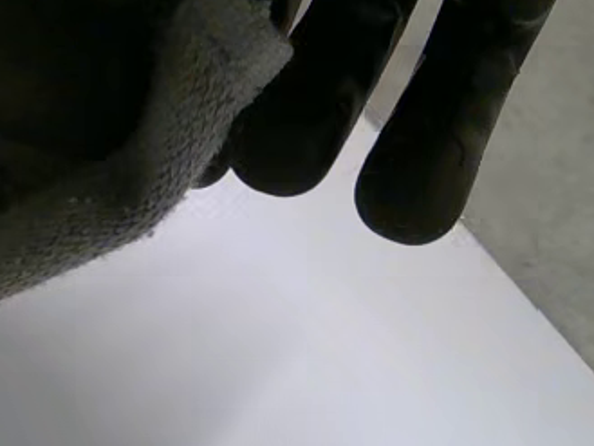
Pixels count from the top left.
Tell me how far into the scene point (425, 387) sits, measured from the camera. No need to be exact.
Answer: 45 cm
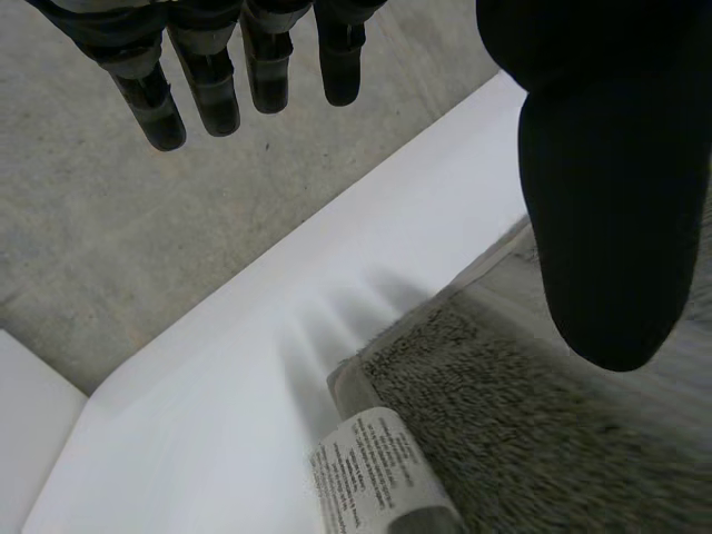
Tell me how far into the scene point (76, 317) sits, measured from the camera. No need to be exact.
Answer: 50 cm
